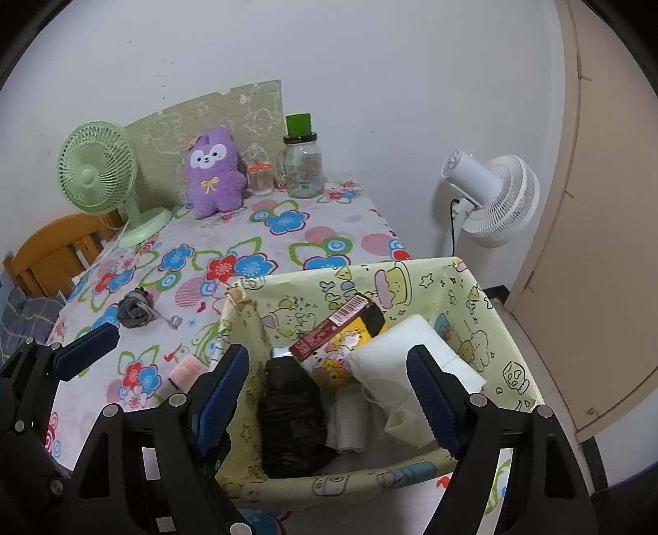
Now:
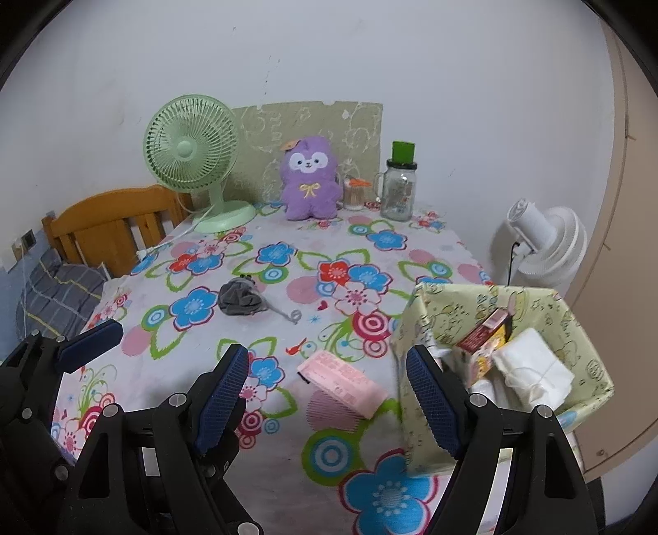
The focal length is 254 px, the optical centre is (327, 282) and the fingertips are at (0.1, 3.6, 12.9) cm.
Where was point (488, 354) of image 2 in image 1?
[342, 356]
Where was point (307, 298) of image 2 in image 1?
[190, 301]
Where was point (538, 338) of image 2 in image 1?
[426, 328]
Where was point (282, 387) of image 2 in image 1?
[158, 394]
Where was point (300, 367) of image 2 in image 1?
[171, 373]
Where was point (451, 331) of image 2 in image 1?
[304, 327]
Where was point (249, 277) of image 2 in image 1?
[140, 290]
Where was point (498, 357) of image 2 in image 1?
[352, 360]
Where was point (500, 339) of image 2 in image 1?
[361, 335]
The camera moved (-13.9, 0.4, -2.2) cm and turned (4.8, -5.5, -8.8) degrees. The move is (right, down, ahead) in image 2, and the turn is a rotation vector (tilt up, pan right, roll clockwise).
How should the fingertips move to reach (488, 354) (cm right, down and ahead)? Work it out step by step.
In image 1: (342, 356)
Lens distortion: too large to triangulate
Depth ≈ 20.3 cm
Right of the camera ≈ 15.7 cm
Down from the camera ≈ 7.0 cm
Offset = (right, down, depth) − fingertips = (15.7, 7.0, 20.3) − (0.1, 3.6, 12.9) = (15.6, 3.4, 7.4) cm
Is that point where the fingertips would close? no
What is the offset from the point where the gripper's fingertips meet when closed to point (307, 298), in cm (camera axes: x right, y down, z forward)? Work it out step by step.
In image 1: (190, 301)
Lens distortion: too large to triangulate
Depth ≈ 36.1 cm
Right of the camera = (x − centre x) × depth ÷ focal length = (307 − 327) × 36.1 ÷ 254 = -2.8 cm
Down from the camera = (y − centre y) × depth ÷ focal length = (298 − 282) × 36.1 ÷ 254 = 2.3 cm
Offset = (right, down, depth) − fingertips = (-2.8, 2.3, 36.1) − (0.1, 3.6, 12.9) = (-2.9, -1.3, 23.2) cm
Is that point where the fingertips would close? no
